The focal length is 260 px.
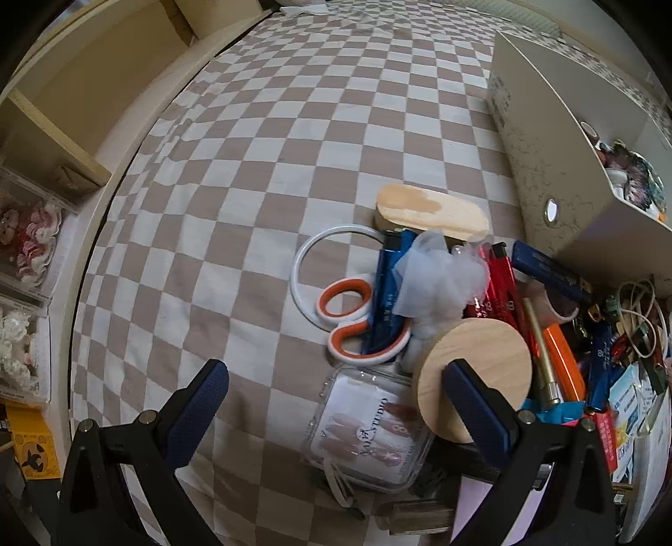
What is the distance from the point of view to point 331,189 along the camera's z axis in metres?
0.21

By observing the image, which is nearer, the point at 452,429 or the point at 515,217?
the point at 452,429

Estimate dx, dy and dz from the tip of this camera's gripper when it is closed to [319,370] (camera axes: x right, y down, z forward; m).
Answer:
(-0.009, 0.019, 0.031)

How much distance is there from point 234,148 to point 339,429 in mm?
282

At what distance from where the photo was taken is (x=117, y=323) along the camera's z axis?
0.19 metres

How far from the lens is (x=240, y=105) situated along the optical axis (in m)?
0.27

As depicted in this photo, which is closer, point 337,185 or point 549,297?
point 549,297

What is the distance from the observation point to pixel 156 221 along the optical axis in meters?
0.22

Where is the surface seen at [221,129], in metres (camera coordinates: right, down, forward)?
(-0.139, -0.196, 0.253)

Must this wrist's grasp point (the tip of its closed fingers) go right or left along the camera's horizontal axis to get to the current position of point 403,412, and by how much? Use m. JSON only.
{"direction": "right", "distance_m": 0.042}

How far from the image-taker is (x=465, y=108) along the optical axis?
23.3cm

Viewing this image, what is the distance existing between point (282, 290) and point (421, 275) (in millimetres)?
100

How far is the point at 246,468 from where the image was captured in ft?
0.47

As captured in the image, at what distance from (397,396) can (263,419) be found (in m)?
0.09

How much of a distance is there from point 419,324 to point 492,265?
67 mm

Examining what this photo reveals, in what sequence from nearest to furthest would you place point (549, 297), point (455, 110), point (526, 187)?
point (549, 297) → point (526, 187) → point (455, 110)

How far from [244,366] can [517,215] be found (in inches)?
10.24

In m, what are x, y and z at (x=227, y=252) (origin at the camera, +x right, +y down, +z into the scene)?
(-0.086, -0.029, 0.196)

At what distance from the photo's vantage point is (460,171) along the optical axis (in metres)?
0.20

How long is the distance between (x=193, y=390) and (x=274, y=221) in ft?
0.50

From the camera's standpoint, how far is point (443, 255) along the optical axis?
11.9 cm

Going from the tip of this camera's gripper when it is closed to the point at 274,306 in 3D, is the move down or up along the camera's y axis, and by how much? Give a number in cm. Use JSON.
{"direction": "up", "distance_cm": 2.2}

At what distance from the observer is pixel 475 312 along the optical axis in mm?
142

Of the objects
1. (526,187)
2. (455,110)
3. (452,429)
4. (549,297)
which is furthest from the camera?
(455,110)

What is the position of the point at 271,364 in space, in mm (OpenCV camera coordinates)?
(-42, 52, 166)

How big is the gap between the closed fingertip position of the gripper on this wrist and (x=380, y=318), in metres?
0.04

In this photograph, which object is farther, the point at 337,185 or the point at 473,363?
the point at 337,185
